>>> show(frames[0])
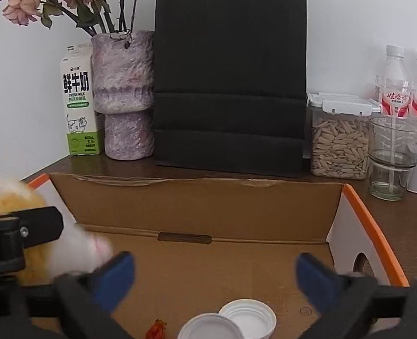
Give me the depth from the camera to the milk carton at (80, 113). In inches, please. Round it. 24
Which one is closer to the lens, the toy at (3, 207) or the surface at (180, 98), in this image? toy at (3, 207)
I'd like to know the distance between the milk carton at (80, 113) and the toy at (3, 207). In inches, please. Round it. 20
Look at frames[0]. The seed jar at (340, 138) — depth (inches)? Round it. 18
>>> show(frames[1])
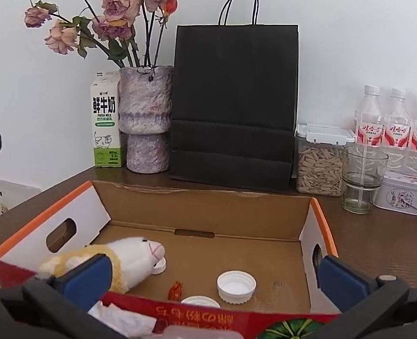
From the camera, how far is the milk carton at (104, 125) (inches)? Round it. 29
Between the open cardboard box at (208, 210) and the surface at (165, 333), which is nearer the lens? surface at (165, 333)
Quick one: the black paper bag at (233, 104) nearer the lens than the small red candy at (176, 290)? Nope.
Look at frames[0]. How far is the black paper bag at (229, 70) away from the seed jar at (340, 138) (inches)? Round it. 8
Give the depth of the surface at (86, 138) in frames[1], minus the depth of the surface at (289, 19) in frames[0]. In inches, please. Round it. 18
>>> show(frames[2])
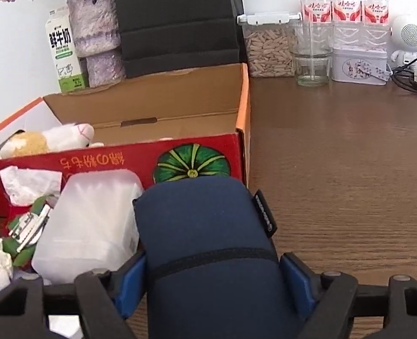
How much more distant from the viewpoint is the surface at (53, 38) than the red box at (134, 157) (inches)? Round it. 18
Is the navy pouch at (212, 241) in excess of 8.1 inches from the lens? Nope.
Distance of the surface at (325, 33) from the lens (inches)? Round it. 21
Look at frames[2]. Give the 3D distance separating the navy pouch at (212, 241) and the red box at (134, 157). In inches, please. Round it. 5
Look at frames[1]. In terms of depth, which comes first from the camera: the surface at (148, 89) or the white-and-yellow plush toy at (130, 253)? white-and-yellow plush toy at (130, 253)
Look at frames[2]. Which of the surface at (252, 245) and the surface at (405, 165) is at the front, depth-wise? surface at (252, 245)
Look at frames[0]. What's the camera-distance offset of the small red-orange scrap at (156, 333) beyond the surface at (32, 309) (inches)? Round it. 5
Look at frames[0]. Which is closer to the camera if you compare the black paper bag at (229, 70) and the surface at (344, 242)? surface at (344, 242)
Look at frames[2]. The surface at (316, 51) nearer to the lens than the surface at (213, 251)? Nope.
